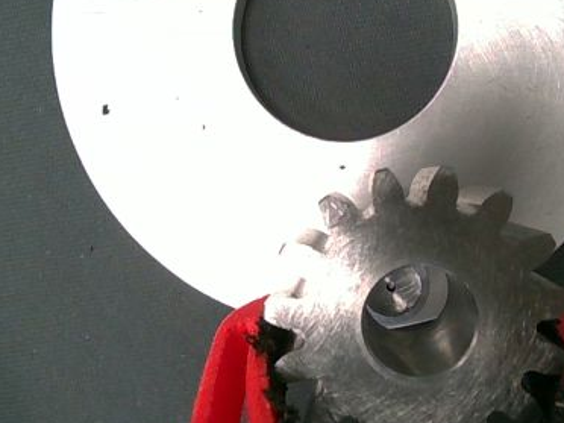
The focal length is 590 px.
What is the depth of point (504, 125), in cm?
13.2
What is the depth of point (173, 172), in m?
0.136
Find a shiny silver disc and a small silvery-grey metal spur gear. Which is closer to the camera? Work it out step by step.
Shiny silver disc: at (209, 181), depth: about 13.6 cm
Small silvery-grey metal spur gear: at (438, 343), depth: about 8.6 cm
Compare the depths: 8.6 < 13.6
Answer: small silvery-grey metal spur gear
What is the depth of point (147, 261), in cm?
14.2
